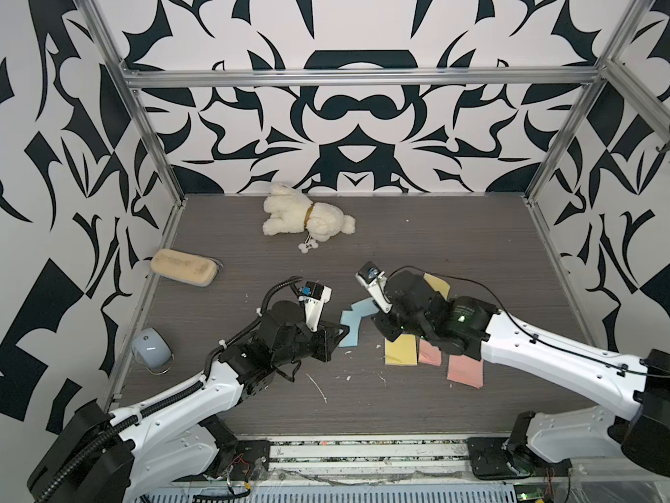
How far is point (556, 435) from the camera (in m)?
0.582
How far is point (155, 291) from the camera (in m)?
1.039
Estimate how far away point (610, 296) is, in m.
0.927
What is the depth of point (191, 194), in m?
1.257
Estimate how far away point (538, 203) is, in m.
1.266
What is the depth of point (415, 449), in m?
0.768
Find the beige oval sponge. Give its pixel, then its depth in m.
(177, 265), 0.997 m
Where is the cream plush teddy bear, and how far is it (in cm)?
(286, 207), 105.4 cm
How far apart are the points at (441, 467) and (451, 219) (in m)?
0.696
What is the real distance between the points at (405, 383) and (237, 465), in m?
0.389
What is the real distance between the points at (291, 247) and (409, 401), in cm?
51.1
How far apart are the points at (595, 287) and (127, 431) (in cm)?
106.1
